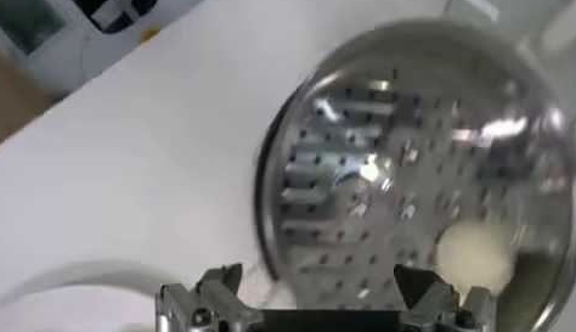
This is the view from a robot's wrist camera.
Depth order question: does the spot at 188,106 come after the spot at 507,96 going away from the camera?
Yep.

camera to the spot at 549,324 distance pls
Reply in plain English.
That's 0.32 metres.

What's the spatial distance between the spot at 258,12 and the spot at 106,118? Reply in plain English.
I'd say 0.23 metres.

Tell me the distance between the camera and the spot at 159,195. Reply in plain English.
Approximately 0.48 metres.

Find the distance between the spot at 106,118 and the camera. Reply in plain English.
Roughly 0.48 metres.

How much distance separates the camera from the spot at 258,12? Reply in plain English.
Looks like 0.53 metres.

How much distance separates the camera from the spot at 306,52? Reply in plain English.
Its depth is about 0.54 metres.

